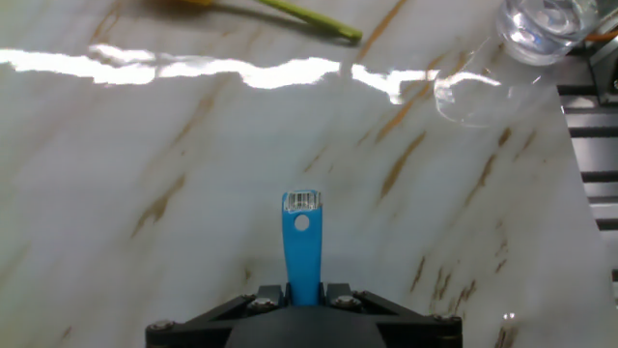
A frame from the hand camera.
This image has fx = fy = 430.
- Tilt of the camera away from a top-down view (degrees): 18
